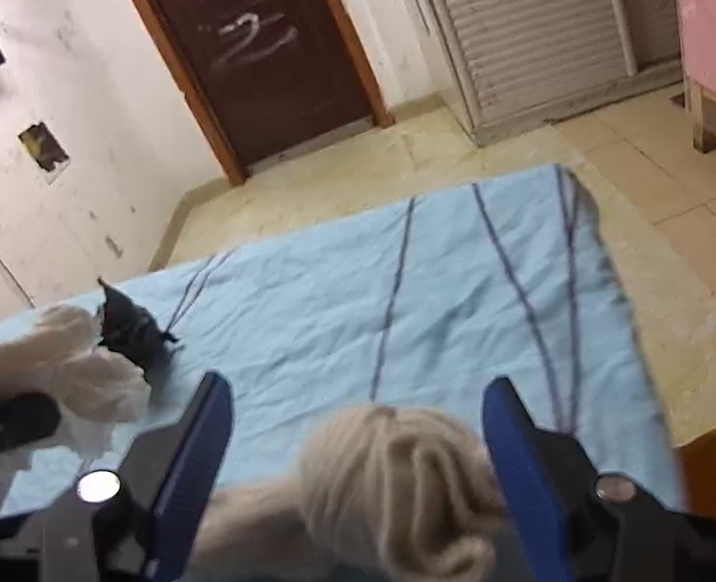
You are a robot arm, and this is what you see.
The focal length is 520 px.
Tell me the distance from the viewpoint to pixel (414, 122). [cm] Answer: 247.3 centimeters
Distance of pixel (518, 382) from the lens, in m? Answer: 0.206 meters
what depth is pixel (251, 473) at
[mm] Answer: 223 millimeters
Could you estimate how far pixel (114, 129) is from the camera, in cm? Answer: 221.7 centimeters
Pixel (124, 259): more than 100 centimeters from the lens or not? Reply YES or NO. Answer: YES
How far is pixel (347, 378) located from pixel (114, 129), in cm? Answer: 242.6 centimeters
